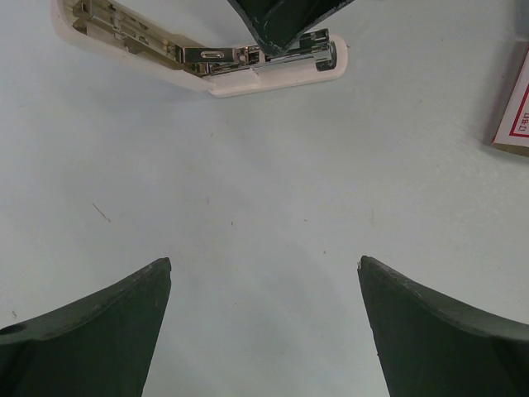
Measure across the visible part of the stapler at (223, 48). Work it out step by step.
True size ≈ 16.3 cm
Endpoints: (80, 48), (346, 48)
Apparent size = 346 − 80 = 266 px
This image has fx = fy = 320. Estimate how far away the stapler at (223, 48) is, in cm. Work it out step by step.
Distance from the camera = focal length × true size ÷ apparent size = 320 × 16.3 ÷ 266 = 19.6 cm
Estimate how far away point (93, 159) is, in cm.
28.5
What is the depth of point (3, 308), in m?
0.308
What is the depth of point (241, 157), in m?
0.245
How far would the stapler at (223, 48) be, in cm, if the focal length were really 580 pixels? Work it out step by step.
Distance from the camera = focal length × true size ÷ apparent size = 580 × 16.3 ÷ 266 = 35.5 cm
